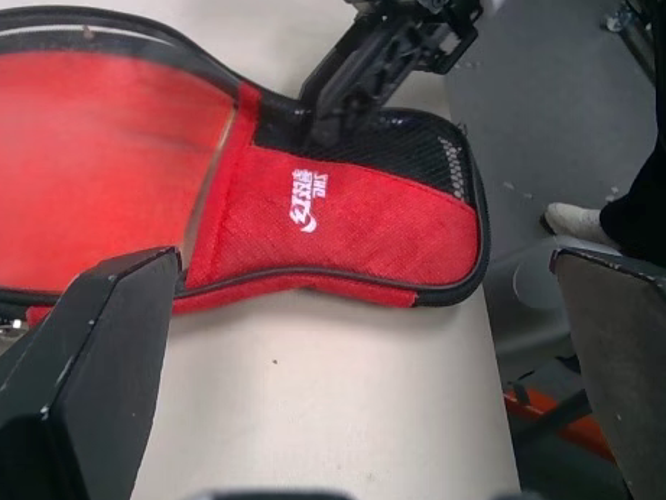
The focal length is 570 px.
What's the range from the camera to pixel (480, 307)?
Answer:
25.7cm.
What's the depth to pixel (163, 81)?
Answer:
26.5cm.
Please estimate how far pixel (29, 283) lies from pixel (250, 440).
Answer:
9.5cm.
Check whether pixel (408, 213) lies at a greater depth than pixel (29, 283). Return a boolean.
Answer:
True
